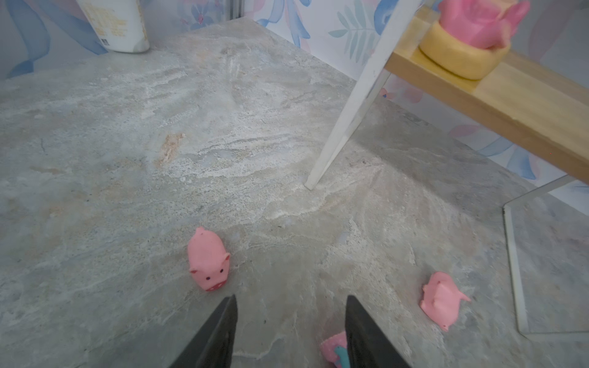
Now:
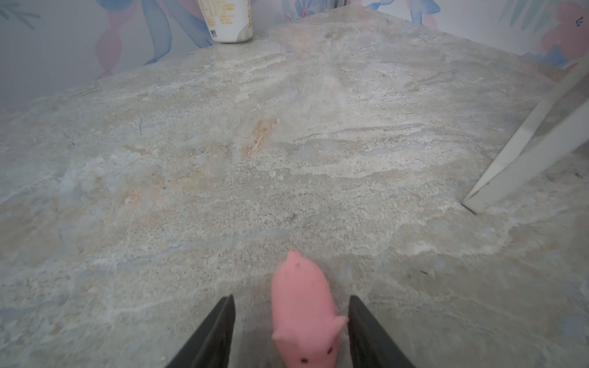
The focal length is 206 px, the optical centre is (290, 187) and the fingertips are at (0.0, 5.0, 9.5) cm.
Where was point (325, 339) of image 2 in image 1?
[217, 265]
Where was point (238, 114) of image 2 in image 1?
[146, 131]
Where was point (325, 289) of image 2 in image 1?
[219, 243]
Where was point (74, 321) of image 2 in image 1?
[34, 306]
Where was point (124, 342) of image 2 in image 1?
[84, 307]
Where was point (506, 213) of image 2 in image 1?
[326, 188]
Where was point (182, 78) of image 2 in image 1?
[78, 93]
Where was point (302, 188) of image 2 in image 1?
[206, 187]
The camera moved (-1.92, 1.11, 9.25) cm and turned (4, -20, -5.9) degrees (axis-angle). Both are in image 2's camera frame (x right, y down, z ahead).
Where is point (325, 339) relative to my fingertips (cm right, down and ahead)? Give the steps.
Same point in image 1: (217, 265)
Lens distortion: small
Without the rotation = (217, 265) rotated by (-4, 20, 5.9) degrees = (283, 272)
Shift in y = 272 - 339 = -67 px
Pixels from centre = 272 - 187 = 85 px
Depth = (focal length × move down - pixels from centre × move ahead) / shift = (206 × 1.11 - 85 × 9.25) / (-67) = (228.66 - 786.25) / (-67) = -557.59 / (-67) = 8.3 cm
Right of the camera ≈ 1.4 cm
Down from the camera ≈ 5.7 cm
From the fingertips = (right, down, depth) - fingertips = (1.4, 5.7, 8.3) - (0.0, 5.0, 9.5) = (1.4, 0.7, -1.2) cm
Is that point where the fingertips would close? yes
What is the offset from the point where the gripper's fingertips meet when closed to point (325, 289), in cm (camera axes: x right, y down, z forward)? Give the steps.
Same point in image 1: (219, 243)
Lens distortion: small
Without the rotation = (219, 243) rotated by (-4, 20, 5.9) degrees = (287, 251)
Shift in x = 287 - 325 = -38 px
Pixels from centre = 287 - 290 = -3 px
Depth = (focal length × move right - pixels from centre × move ahead) / shift = (206 × (-1.92) - (-3) × 9.25) / (-38) = (-395.52 - (-27.75)) / (-38) = -367.77 / (-38) = 9.7 cm
Right of the camera ≈ 1.6 cm
Down from the camera ≈ 4.5 cm
From the fingertips = (right, down, depth) - fingertips = (1.6, 4.5, 9.7) - (0.0, 5.0, 9.5) = (1.6, -0.5, 0.2) cm
Is that point where the fingertips would close? yes
